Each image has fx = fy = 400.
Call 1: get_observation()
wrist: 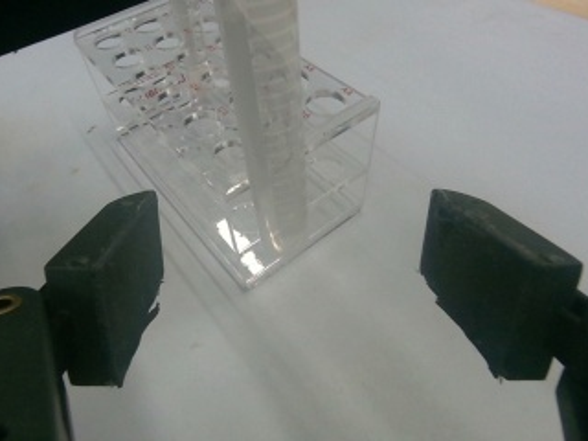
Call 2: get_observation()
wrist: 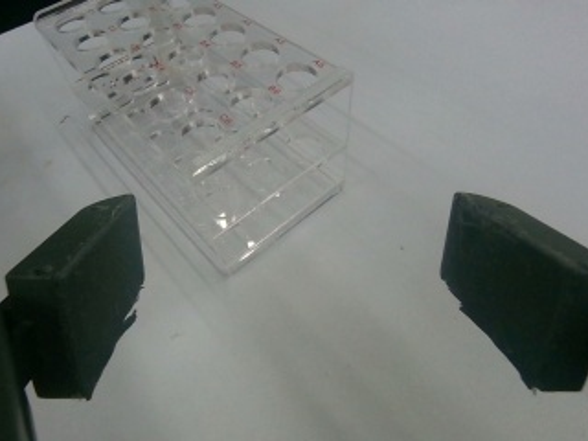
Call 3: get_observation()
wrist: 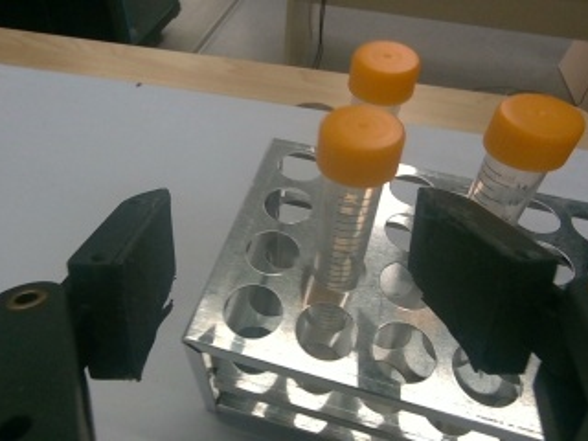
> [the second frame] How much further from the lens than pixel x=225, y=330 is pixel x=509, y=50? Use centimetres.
10.6
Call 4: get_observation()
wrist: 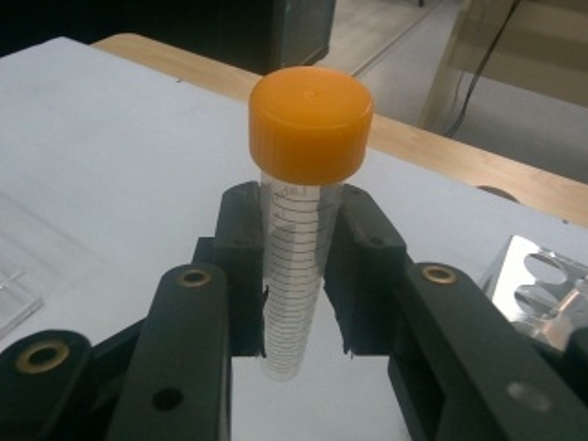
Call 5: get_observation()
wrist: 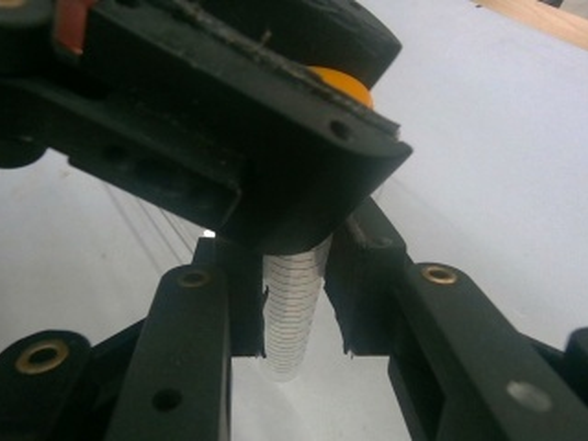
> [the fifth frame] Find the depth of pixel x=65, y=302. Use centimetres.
18.1
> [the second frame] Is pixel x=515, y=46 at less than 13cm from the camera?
no
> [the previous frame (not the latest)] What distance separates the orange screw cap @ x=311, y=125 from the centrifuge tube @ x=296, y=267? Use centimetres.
3.5
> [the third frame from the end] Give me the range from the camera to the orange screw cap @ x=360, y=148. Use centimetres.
9.3
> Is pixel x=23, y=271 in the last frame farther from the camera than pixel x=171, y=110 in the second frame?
yes
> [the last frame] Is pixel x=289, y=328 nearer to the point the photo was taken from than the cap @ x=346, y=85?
no
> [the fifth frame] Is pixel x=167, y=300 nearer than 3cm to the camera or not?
no
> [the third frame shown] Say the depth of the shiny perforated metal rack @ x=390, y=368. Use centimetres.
11.6
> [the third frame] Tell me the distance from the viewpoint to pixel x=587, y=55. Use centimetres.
168.2
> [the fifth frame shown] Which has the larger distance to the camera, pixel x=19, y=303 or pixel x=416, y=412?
pixel x=19, y=303
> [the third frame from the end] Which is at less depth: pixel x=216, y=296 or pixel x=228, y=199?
pixel x=216, y=296
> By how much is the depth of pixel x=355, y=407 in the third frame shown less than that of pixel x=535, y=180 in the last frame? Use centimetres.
11.6
